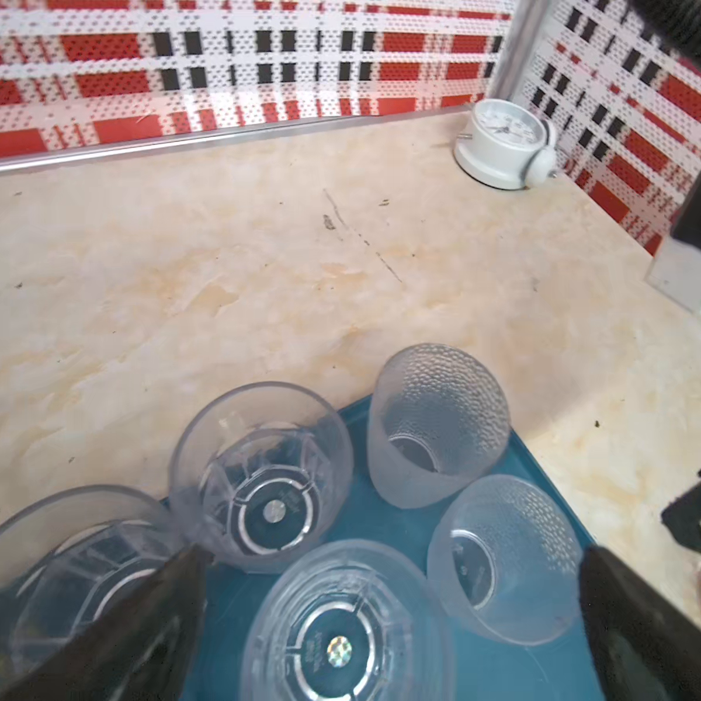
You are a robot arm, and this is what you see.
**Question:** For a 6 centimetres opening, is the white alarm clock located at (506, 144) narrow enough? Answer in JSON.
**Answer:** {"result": false}

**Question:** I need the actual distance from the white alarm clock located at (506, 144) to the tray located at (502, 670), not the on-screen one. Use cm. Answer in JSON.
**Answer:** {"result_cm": 49.3}

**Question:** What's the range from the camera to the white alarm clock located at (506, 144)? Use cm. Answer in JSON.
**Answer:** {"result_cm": 48.8}

